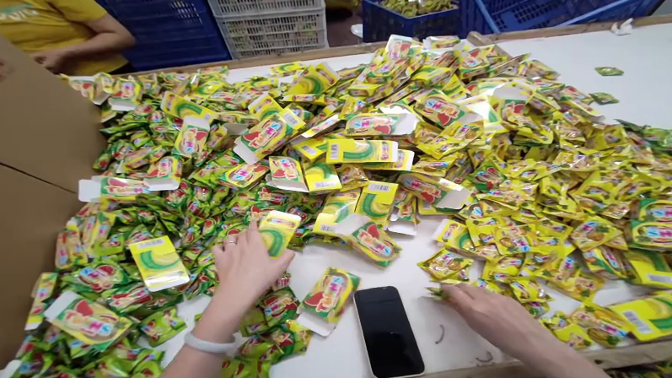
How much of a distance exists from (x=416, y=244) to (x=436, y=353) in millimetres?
214

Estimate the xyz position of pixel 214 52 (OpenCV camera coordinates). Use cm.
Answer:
(-65.2, -95.3, 157.6)

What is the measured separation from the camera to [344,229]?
0.418 metres

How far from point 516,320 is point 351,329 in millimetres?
213

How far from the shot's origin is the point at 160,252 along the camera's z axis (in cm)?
42.2

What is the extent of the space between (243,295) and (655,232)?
2.030 feet

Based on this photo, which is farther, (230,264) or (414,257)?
(414,257)

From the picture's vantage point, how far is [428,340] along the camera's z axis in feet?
1.145

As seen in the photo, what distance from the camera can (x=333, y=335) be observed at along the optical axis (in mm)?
358

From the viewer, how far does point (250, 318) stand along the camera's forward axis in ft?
1.226

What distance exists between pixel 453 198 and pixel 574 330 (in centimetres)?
29.4

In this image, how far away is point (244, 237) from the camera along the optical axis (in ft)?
1.228

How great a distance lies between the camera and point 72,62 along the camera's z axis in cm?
102.3

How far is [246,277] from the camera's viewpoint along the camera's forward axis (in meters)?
0.317

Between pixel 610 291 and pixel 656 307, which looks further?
pixel 610 291

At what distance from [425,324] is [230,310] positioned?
276 mm

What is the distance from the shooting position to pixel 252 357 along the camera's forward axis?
1.084 feet

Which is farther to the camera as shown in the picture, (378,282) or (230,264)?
(378,282)

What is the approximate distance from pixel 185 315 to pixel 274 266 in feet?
0.681

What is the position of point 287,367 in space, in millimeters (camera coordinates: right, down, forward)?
(-69, 333, 335)

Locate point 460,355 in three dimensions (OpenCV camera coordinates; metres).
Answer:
(0.173, 0.303, 0.334)
